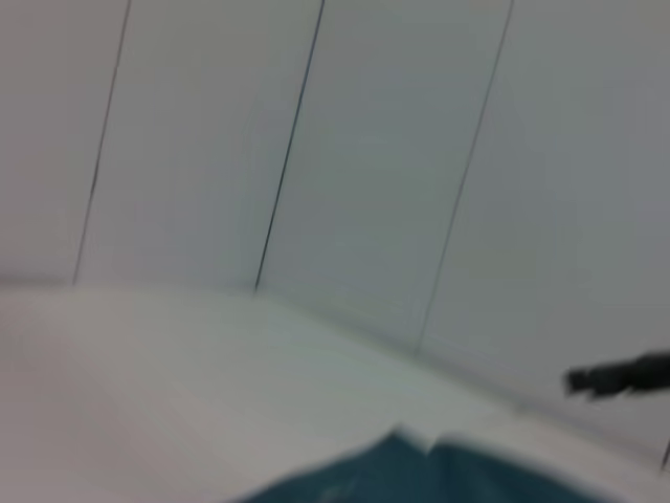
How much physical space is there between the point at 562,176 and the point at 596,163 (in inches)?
1.86

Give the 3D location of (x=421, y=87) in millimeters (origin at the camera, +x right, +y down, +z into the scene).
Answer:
(156, -279, 1065)

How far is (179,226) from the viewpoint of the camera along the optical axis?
111.6 cm

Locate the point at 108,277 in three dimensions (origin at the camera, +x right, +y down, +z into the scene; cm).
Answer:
(-35.9, 3.6, 104.8)

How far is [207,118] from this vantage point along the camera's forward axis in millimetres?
1090

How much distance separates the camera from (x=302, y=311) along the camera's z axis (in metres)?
1.094

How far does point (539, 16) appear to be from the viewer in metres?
0.939

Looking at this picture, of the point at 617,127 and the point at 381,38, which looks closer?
the point at 617,127

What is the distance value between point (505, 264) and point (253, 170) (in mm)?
499

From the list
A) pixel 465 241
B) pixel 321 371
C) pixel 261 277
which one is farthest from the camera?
pixel 261 277

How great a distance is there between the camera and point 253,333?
893mm

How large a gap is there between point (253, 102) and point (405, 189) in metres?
0.319

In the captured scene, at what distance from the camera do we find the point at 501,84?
973 mm

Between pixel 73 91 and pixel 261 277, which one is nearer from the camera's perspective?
pixel 73 91

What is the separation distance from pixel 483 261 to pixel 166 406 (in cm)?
56.4

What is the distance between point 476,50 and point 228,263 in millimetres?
582

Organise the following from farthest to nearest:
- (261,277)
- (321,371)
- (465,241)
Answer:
(261,277) > (465,241) > (321,371)

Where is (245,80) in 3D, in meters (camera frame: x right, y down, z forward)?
(-0.145, -0.308, 1.125)

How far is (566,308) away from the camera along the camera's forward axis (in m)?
0.899

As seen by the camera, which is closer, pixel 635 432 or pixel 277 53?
pixel 635 432

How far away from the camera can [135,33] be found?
37.68 inches

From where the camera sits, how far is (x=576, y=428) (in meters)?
0.823

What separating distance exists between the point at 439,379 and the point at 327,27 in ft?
2.269
